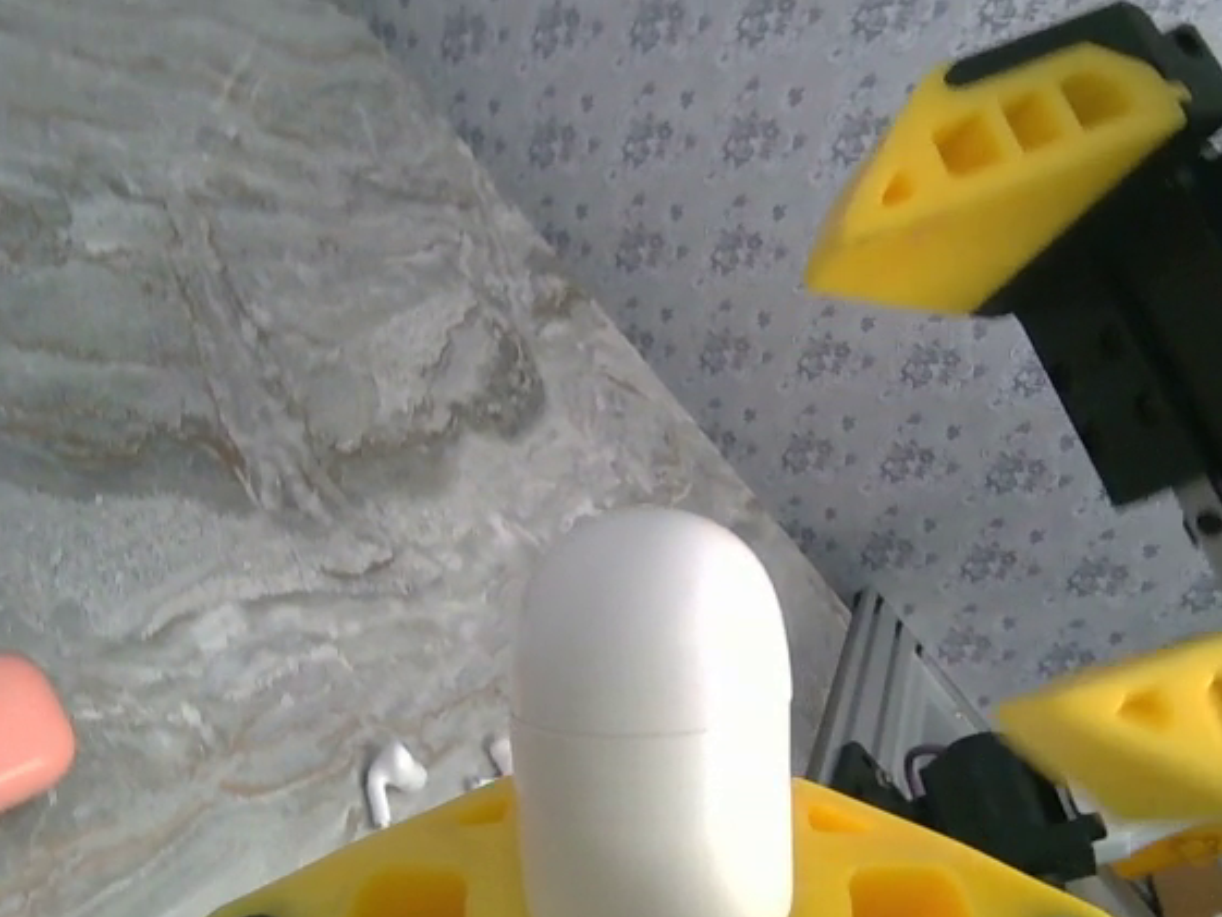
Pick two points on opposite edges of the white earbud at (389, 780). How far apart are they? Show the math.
True size: about 2.5 cm
Endpoints: (368, 805), (411, 756)
Size in the image = sqrt((411 - 368)^2 + (805 - 756)^2) = 65 px
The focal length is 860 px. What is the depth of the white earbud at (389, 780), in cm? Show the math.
Depth = focal length * true size / size in the image = 860 * 2.5 / 65 = 33.1 cm
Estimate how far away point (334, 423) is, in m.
0.423
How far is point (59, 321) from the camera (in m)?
0.344
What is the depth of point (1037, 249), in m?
0.158
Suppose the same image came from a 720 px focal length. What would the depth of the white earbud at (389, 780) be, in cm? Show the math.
Depth = focal length * true size / size in the image = 720 * 2.5 / 65 = 27.7 cm
